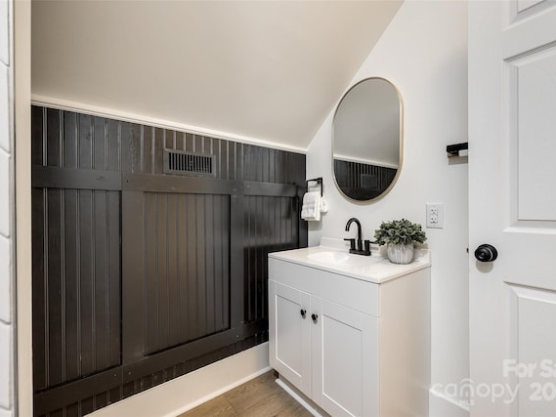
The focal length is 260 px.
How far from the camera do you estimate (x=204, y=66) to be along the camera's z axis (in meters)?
1.41

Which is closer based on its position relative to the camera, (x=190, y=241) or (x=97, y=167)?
(x=97, y=167)

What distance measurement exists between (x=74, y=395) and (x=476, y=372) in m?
1.81

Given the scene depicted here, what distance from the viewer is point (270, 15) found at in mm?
1320

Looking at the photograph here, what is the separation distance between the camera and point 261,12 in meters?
1.30

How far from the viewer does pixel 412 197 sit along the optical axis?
1.51 m

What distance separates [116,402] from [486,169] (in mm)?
2074

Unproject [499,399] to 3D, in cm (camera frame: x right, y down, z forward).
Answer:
(88, 76, 98)

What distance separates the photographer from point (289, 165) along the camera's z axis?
2111 mm

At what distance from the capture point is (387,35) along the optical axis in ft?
5.30

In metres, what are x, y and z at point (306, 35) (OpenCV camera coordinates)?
(0.16, -0.97, 1.45)

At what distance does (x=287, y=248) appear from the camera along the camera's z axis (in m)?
2.09

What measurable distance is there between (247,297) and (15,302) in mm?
1387

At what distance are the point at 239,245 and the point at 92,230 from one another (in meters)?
0.82

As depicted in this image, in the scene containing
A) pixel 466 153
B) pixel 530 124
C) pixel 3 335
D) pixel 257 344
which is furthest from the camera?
pixel 257 344

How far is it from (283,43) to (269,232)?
1.22 metres

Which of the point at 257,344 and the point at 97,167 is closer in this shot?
the point at 97,167

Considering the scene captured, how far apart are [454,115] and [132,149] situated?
5.64 ft

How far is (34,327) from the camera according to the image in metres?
1.19

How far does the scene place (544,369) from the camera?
0.88m

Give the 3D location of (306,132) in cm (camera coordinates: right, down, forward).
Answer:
(23, -61, 207)

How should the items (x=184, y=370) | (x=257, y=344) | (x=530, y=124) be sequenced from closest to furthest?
(x=530, y=124) < (x=184, y=370) < (x=257, y=344)

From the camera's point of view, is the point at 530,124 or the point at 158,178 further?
the point at 158,178
